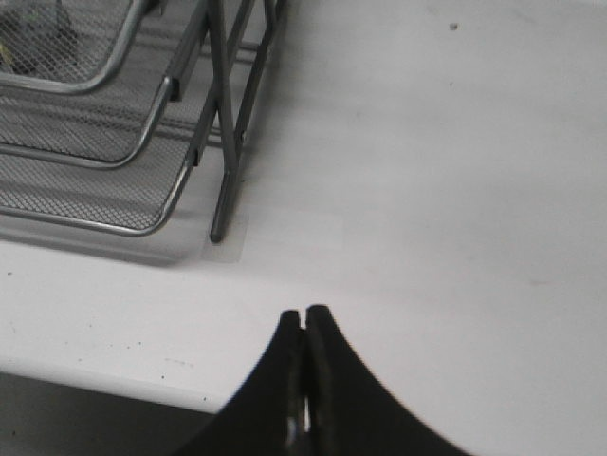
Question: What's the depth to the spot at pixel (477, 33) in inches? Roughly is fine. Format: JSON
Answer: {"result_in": 19}

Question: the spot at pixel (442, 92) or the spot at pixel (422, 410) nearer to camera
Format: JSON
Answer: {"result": "spot at pixel (422, 410)"}

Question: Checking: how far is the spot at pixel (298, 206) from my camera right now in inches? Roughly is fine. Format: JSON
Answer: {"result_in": 15}

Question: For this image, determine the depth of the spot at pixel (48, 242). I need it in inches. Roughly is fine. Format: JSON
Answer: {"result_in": 14}

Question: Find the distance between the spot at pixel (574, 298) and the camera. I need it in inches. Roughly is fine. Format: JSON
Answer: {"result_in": 13}

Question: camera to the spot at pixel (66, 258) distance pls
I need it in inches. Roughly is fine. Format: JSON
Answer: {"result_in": 14}

